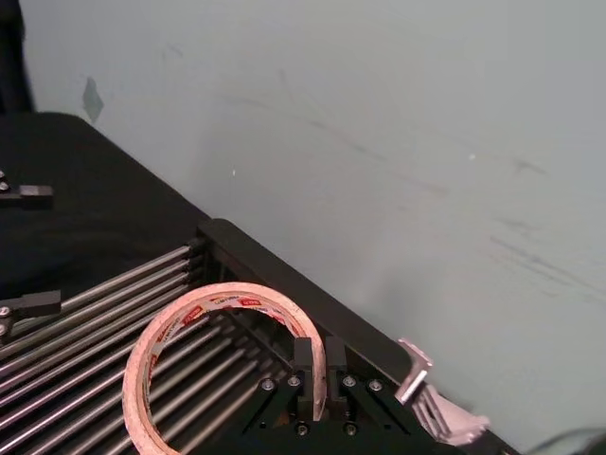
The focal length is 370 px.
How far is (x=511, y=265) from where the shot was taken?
0.29 meters

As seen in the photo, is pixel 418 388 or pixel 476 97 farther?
pixel 418 388

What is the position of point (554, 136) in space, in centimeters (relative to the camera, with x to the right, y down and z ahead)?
(16.5, -6.4, 24.4)

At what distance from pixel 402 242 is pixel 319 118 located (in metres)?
0.14

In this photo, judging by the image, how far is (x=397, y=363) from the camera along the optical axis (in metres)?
0.26

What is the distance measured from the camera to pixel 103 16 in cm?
52.4

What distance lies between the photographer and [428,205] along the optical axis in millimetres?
313

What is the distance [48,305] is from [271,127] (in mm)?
262

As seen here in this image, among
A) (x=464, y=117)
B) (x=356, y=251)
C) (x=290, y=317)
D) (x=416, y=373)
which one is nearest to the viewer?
(x=290, y=317)

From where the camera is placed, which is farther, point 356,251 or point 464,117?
point 356,251

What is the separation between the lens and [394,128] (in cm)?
31.1

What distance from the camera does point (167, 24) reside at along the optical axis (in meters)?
0.45

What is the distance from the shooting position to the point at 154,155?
0.55 m

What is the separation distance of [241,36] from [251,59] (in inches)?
0.97

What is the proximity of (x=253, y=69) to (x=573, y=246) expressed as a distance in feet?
1.07

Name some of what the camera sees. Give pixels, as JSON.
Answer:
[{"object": "white tape", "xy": [179, 324]}]

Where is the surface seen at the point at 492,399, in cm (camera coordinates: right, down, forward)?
(16.9, 15.0, 33.4)

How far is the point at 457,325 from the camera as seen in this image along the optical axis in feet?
1.09
